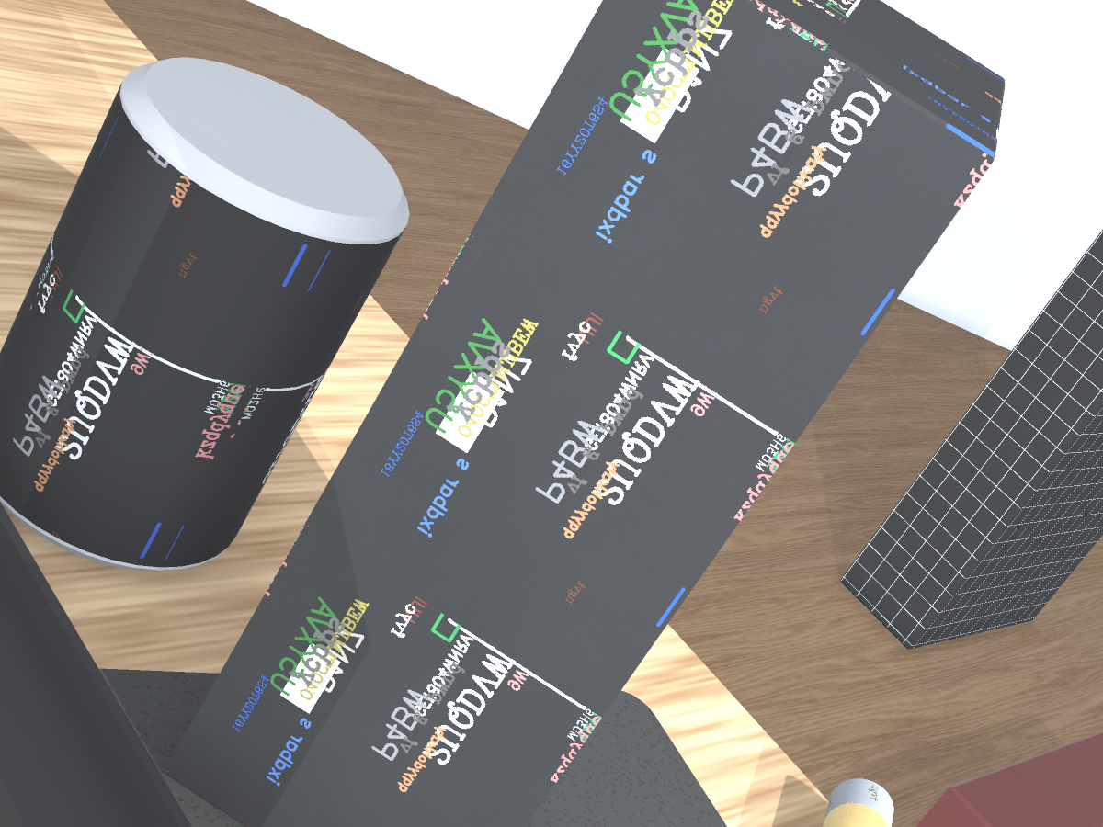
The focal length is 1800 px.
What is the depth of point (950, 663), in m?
2.825
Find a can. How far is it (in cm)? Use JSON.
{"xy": [187, 312], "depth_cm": 40.8}
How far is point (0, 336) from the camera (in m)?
0.505
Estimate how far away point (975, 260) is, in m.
4.251
